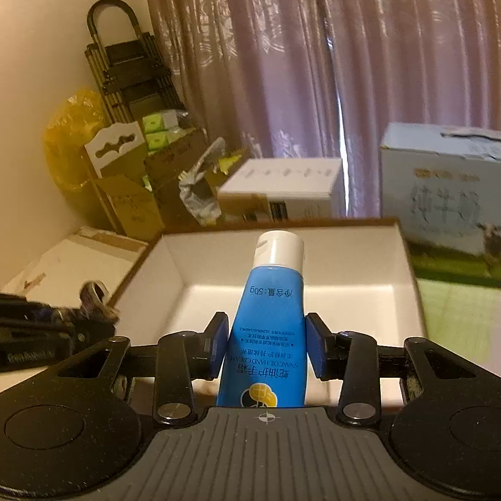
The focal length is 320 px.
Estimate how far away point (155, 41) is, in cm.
156.2
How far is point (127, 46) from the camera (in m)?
1.431
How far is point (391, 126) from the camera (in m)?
0.409
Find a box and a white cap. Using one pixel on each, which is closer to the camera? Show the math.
Box: pixel (481, 202), depth ≈ 32.2 cm
White cap: pixel (282, 248), depth ≈ 15.0 cm
Compare the depths: 15.0 < 32.2
Closer to the camera: white cap
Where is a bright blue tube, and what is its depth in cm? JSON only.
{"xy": [266, 357], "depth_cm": 12.3}
